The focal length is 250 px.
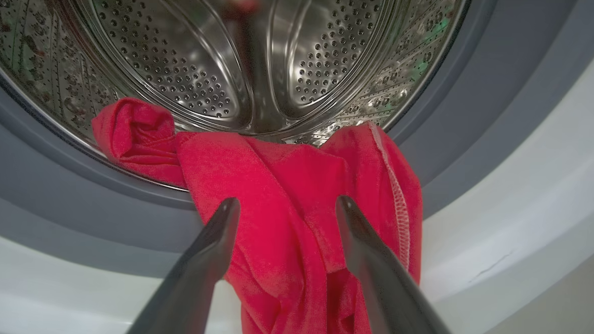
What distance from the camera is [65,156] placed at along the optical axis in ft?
0.577

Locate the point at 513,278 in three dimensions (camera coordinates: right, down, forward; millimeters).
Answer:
(156, 80, 179)

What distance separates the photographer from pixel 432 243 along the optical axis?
165mm

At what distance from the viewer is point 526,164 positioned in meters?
0.127

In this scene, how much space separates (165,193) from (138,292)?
0.080 meters

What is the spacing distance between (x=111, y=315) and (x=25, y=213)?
9.5 centimetres

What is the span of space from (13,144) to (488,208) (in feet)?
0.983

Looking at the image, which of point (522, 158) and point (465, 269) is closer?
point (522, 158)

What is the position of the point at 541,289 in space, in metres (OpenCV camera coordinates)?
(0.197, 0.098, 0.198)

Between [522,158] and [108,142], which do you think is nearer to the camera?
[522,158]

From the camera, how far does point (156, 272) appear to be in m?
0.163

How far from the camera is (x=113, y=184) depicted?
7.53 inches

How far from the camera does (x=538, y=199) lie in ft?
0.478

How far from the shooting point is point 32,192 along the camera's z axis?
14.4cm

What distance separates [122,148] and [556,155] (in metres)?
0.279

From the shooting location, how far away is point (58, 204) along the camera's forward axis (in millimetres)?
153

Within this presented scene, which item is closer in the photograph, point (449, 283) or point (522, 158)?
point (522, 158)

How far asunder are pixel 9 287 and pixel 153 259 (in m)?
0.087

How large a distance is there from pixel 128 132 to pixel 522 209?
11.22 inches

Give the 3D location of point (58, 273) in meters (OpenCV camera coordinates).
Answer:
(-0.147, 0.066, 0.141)

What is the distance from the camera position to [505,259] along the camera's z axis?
166 mm
